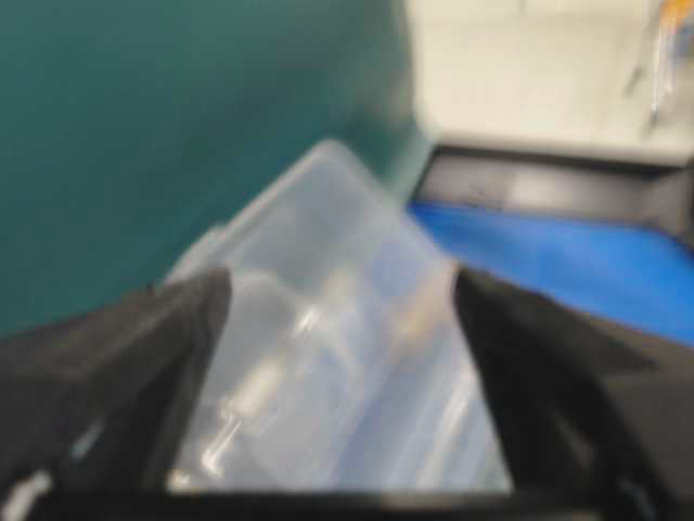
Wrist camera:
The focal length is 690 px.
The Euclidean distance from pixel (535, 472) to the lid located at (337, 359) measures 41.5 centimeters.
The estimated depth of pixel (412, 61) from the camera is 78.4 centimeters.
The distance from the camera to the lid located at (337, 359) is 53.5 centimeters.
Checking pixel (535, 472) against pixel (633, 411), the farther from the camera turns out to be pixel (535, 472).
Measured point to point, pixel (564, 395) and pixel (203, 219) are 42.9 centimeters apart.
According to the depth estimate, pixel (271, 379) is 48.9 centimeters from the camera.
